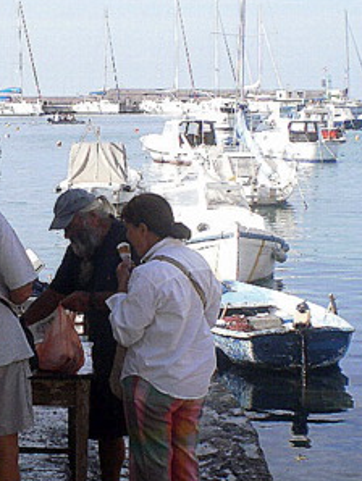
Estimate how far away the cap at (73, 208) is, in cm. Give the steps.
Endpoints: (50, 228), (95, 194)
Actual span ≈ 26.0 cm
Span in pixels = √((95 − 50)² + (228 − 194)²) = 56 px
Focal length ≈ 1420 px
Distance = focal length × actual span ÷ span in pixels = 1420 × 26.0 ÷ 56 = 659.3 cm
